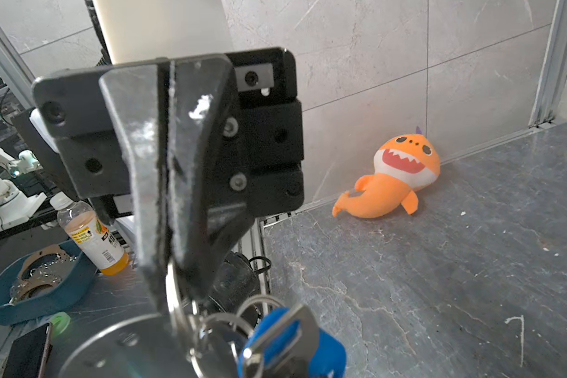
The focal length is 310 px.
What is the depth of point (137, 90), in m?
0.101
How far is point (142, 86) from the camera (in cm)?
10.3
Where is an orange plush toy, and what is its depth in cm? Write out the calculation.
Position in the image: (407, 159)
Edge pixels: (366, 217), (428, 141)
Span in the image = sqrt((428 - 366)^2 + (217 - 141)^2) = 98 px
True span ≈ 18.6 cm
Depth = focal length * true span / span in the image = 310 * 18.6 / 98 = 58.8 cm
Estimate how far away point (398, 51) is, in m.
0.630
